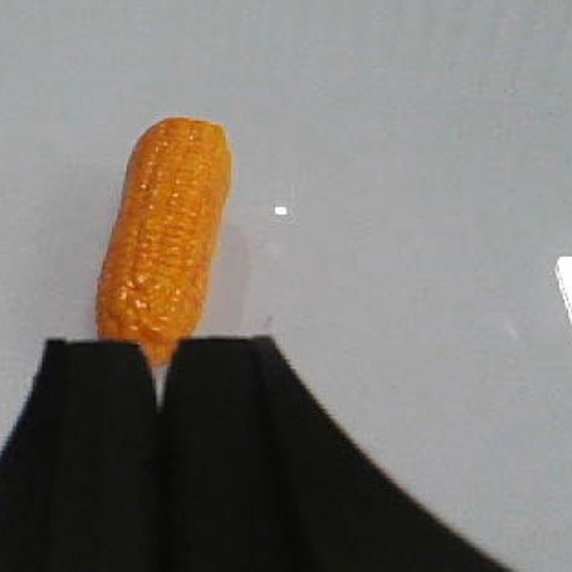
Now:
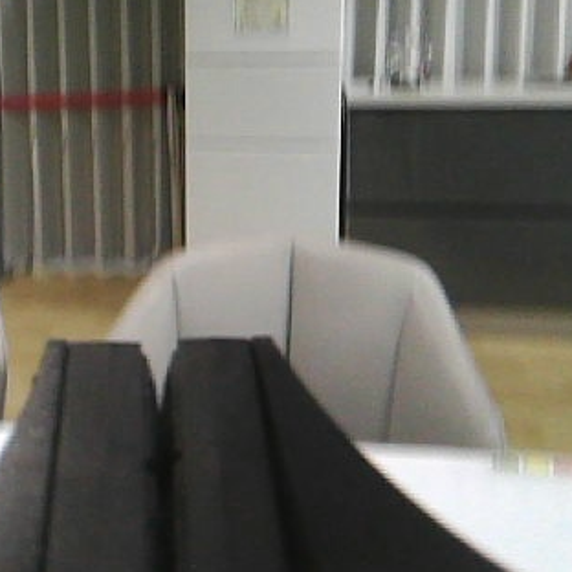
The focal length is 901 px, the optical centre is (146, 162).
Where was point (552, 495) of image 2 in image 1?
out of view
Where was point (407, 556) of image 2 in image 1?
on the gripper
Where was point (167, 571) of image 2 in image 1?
on the gripper
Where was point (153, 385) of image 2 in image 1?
on the gripper
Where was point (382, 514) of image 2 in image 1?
on the gripper
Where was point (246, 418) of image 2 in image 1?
on the gripper
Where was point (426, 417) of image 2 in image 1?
out of view
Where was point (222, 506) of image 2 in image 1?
on the gripper
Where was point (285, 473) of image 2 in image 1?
on the gripper
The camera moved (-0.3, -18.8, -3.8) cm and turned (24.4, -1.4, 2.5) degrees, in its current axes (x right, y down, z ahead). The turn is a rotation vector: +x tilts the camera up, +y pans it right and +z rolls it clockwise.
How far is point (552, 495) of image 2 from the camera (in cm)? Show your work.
In image 1: out of view, so can't triangulate
Depth ≈ 84.3 cm
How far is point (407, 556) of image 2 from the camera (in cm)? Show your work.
In image 1: it moves with the camera, so can't triangulate
Depth ≈ 7.5 cm
